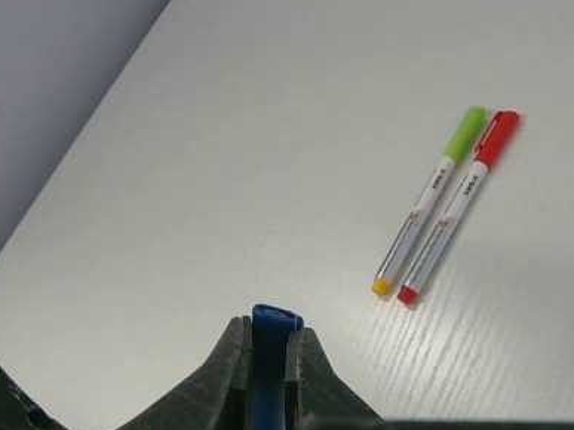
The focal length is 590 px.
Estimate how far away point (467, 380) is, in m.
0.306
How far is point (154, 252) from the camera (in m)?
0.497
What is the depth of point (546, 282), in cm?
31.0
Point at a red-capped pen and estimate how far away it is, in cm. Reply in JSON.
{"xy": [503, 123], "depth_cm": 36.5}
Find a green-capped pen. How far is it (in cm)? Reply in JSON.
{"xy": [473, 119], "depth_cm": 37.9}
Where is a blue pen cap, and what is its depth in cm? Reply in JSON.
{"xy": [272, 323], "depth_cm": 14.5}
